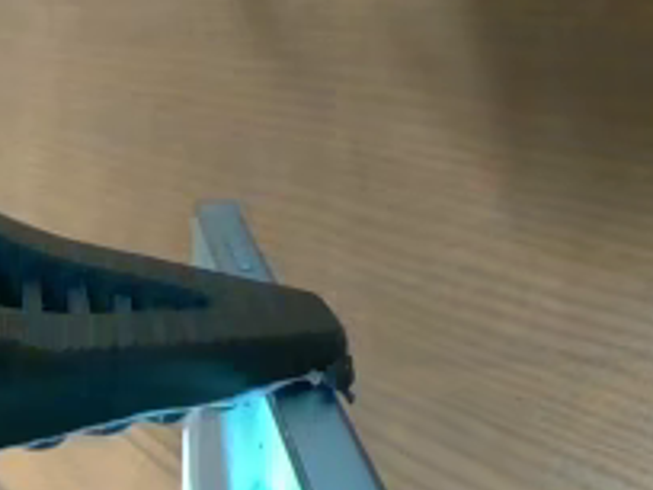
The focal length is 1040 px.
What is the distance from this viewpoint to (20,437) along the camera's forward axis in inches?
3.58

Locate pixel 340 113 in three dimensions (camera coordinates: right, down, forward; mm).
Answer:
(4, -38, 309)

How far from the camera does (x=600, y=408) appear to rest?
242 mm

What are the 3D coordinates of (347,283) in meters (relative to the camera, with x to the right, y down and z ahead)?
(0.006, 0.012, 0.305)

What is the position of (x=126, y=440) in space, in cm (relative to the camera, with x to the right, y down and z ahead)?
(-7.6, 7.5, 39.4)

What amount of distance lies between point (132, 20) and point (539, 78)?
0.190m

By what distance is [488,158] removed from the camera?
0.878ft

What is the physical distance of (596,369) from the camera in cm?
24.3

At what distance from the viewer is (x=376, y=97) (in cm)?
29.8

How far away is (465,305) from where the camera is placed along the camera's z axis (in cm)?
27.2

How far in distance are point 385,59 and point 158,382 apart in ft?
0.690

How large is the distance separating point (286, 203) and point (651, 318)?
130 millimetres

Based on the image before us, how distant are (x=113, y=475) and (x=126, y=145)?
0.418 ft

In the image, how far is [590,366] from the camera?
24.4 cm

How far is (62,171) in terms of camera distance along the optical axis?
43.2 cm

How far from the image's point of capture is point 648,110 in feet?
0.770

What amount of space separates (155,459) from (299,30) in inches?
6.50
